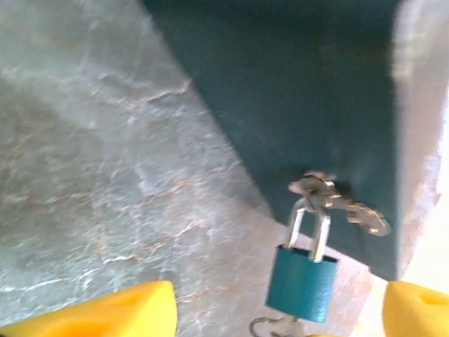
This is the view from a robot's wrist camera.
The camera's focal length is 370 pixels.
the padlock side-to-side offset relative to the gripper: right by 1 centimetre
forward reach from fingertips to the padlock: 4 centimetres
